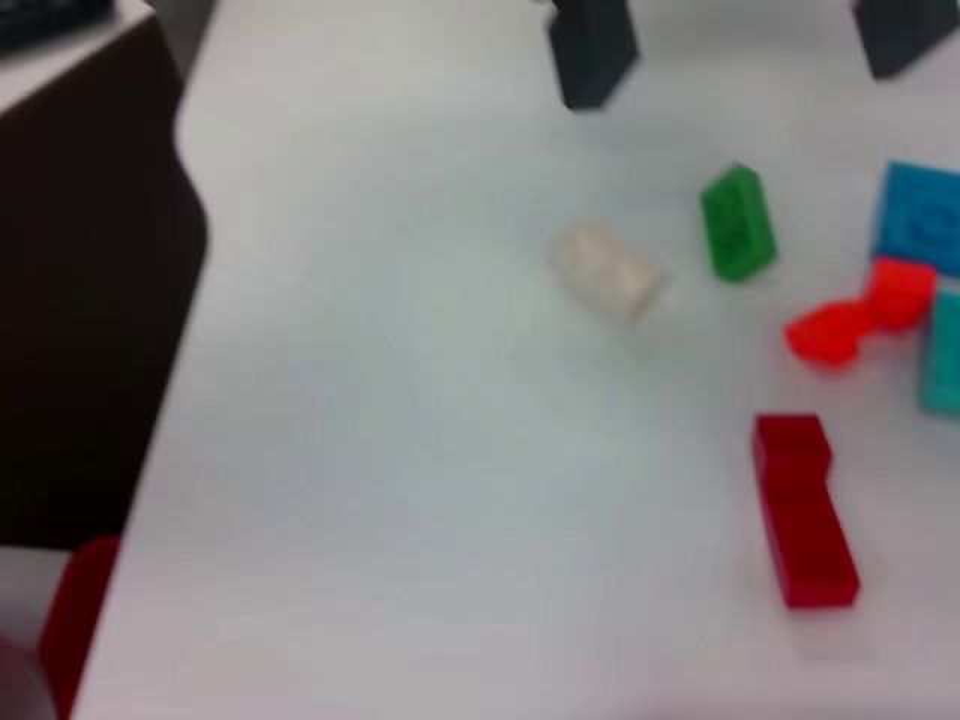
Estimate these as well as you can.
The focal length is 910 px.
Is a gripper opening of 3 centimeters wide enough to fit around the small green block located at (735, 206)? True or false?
True.

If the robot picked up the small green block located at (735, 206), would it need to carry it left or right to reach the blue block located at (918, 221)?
Right.

